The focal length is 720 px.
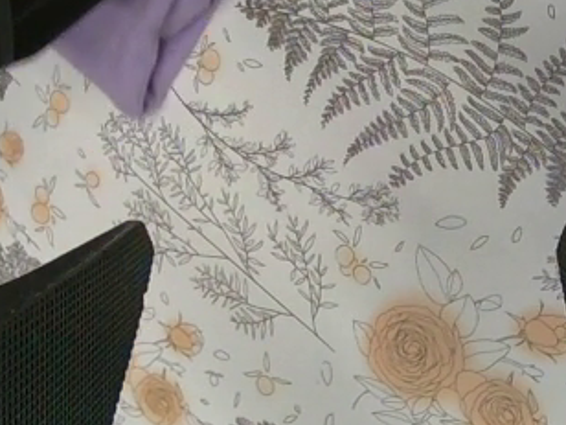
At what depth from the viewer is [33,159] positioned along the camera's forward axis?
0.388 m

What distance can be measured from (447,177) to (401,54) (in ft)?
0.170

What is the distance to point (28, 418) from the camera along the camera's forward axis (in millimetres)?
104

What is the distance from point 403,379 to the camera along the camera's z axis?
306mm

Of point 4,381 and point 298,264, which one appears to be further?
point 298,264

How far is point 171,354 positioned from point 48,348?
264 mm

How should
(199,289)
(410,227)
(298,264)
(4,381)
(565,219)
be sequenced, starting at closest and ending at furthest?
(4,381) → (565,219) → (410,227) → (298,264) → (199,289)

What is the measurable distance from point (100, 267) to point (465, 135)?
18.0cm

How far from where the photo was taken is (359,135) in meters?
0.294

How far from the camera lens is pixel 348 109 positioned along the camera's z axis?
0.966 feet

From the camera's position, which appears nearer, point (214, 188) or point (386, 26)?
point (386, 26)

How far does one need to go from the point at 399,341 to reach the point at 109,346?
0.191 m

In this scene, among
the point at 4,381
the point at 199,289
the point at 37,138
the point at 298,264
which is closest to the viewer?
the point at 4,381

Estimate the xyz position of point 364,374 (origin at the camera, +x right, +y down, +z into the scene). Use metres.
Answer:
(0.036, 0.069, 0.315)

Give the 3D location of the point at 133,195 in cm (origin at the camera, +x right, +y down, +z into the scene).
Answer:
(-7.2, -0.9, 36.0)

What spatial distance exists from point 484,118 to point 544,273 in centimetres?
6.3

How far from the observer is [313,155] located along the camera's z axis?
0.307 metres

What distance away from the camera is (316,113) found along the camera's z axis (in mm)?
302

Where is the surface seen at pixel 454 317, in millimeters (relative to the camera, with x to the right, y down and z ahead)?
(69, 42, 289)

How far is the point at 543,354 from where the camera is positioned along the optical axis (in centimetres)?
27.4

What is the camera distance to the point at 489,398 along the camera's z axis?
0.946ft

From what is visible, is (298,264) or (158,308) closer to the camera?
(298,264)
